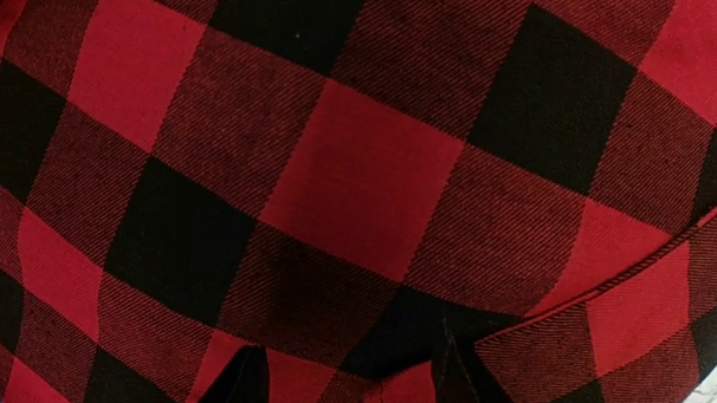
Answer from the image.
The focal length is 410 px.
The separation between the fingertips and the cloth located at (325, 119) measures 0.062 m.
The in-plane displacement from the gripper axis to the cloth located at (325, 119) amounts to 0.003 m to the left and 0.052 m up.
